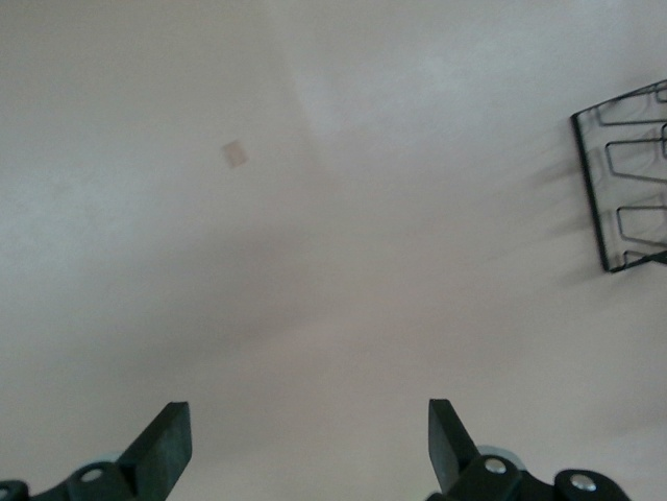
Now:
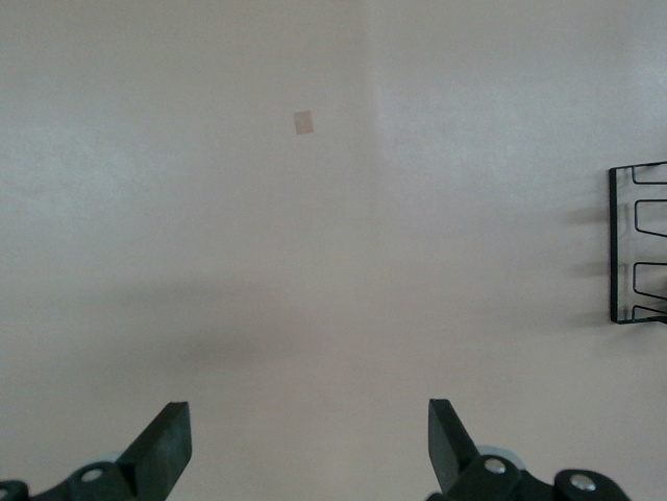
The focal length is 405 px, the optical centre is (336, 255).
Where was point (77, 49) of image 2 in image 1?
out of view
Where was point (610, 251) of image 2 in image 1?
[588, 201]
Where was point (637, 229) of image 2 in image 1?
[613, 172]
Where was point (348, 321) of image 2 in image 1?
[337, 337]
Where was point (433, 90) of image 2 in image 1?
[361, 82]
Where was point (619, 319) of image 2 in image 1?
[612, 267]
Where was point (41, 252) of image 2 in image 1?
[20, 346]
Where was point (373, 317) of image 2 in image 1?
[360, 328]
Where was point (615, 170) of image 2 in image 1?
[577, 116]
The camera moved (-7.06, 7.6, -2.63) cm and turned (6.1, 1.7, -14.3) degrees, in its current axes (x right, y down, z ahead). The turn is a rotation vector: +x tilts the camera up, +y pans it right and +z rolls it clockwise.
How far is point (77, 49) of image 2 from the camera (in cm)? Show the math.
Match in image 1: out of view, so can't triangulate
Estimated depth ≈ 53.6 cm
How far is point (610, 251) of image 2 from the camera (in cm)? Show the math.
Match in image 1: (588, 201)
Lens distortion: small
Without the rotation = (588, 201) rotated by (-6.1, -1.7, 14.3) degrees = (572, 306)
Parallax in y = 306 − 251 = 55 px
Pixels from centre = 306 − 255 = 51 px
Depth = (focal length × move down − pixels from centre × move ahead) ÷ parallax = (405 × 7.6 − 51 × (-2.63)) ÷ 55 = (3078 − (-134.13)) ÷ 55 = 3212.13 ÷ 55 = 58.4 cm
